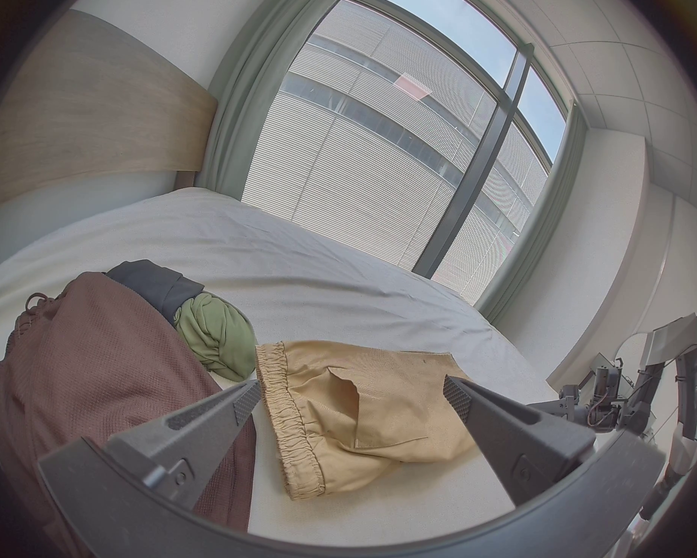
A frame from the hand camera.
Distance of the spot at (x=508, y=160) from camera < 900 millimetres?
no

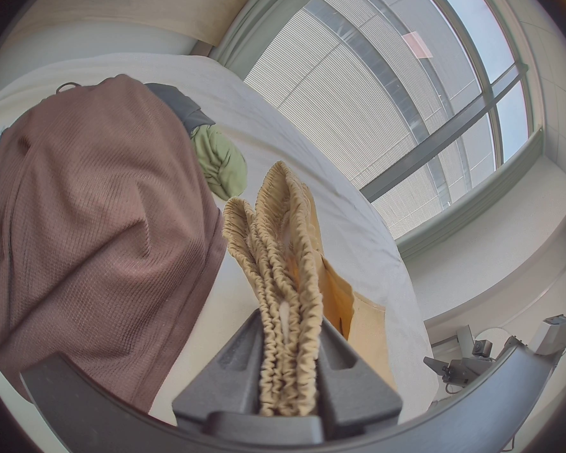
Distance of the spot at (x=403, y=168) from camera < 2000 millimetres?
yes

